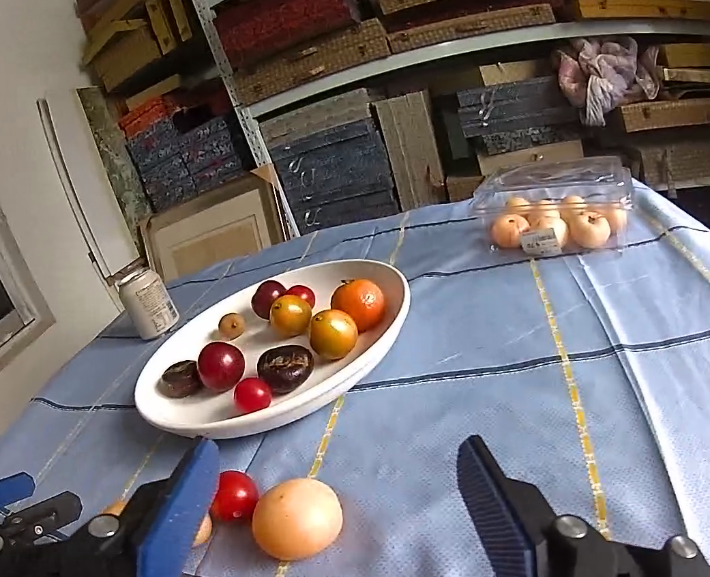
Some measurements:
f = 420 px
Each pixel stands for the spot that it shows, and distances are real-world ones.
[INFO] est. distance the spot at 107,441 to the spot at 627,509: 0.41m
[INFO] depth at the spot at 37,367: 1.12m
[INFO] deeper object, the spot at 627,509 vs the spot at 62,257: The spot at 62,257
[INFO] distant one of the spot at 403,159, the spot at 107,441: The spot at 403,159
